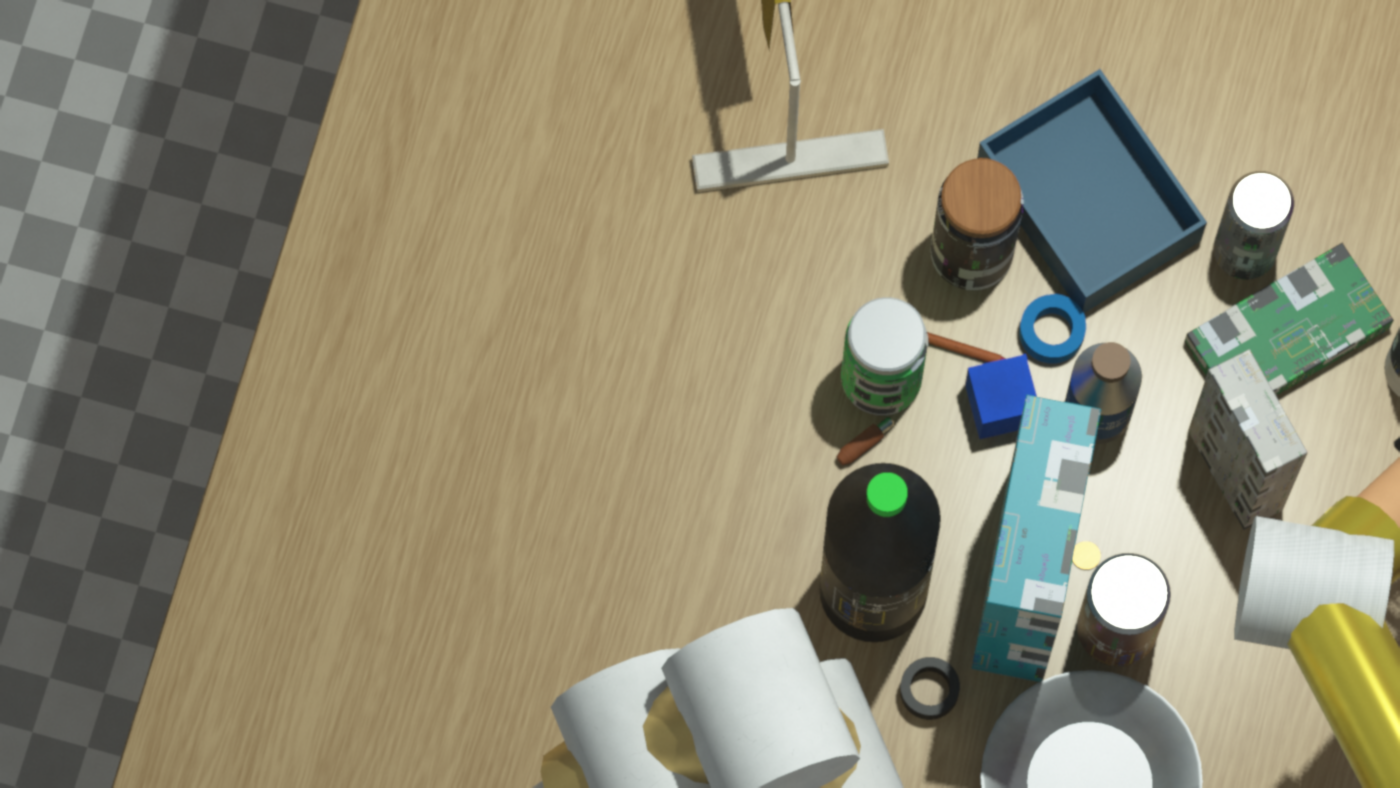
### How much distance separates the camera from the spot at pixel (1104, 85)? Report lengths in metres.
Estimated at 4.32 m.

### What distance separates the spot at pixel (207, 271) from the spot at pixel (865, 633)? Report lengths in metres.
Roughly 1.10 m in a straight line.

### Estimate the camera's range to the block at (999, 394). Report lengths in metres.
That's 4.24 m.

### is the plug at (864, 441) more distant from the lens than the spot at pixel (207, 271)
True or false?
False.

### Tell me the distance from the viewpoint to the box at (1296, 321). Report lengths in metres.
4.28 m.

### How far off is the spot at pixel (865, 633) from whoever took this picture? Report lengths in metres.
Looks like 4.21 m.

